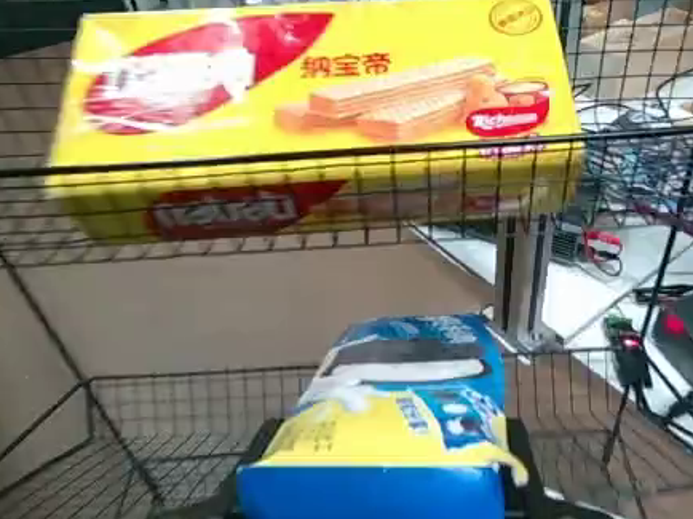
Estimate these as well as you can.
how long is the thing, the big yellow box
[mm] Roughly is fine. Number only.
=> 196
